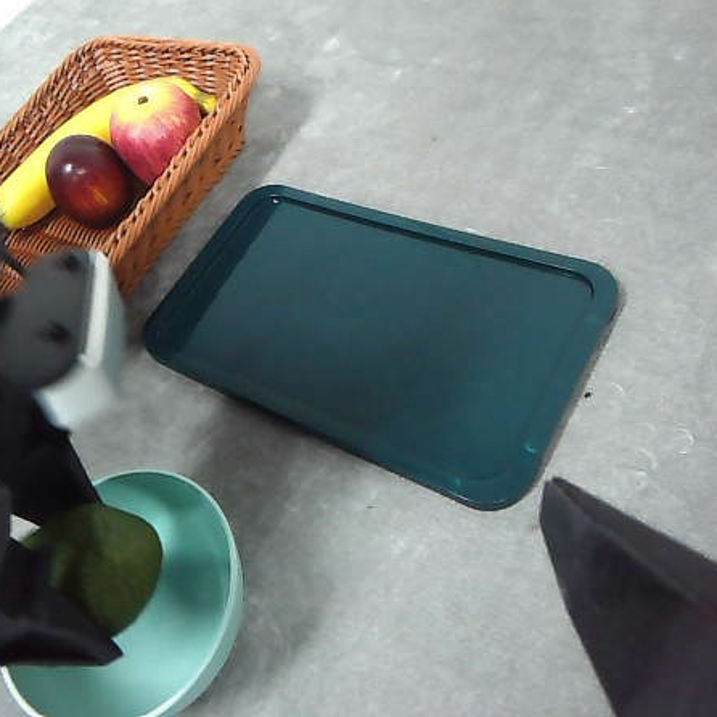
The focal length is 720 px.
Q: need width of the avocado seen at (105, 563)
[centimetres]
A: It's about 4.9 cm across.
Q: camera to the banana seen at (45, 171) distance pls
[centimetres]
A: Roughly 53.4 cm.
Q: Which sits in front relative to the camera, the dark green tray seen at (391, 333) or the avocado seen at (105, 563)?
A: The avocado is in front.
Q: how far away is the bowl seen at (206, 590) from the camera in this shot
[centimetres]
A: Close to 36.3 cm.
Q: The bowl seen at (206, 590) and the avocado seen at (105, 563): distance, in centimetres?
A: Around 11.0 cm, point to point.
